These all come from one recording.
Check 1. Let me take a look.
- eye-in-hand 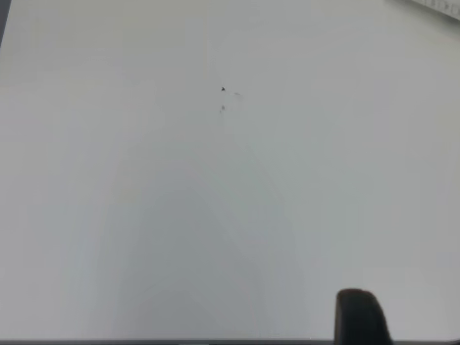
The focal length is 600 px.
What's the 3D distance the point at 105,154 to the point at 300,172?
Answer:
0.177 metres
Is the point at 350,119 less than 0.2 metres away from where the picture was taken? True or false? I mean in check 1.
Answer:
False
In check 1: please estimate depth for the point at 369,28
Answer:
0.598 metres
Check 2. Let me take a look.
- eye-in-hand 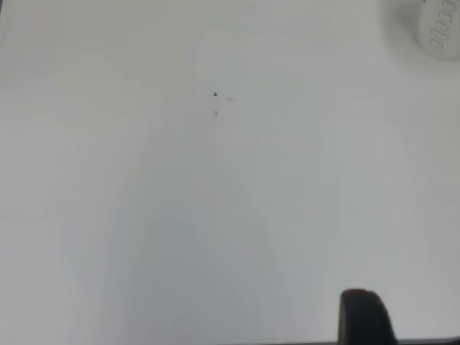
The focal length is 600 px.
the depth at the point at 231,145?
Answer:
0.549 metres
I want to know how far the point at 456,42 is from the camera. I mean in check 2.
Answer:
0.542 metres
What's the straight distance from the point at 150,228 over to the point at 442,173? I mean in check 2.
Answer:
0.258 metres
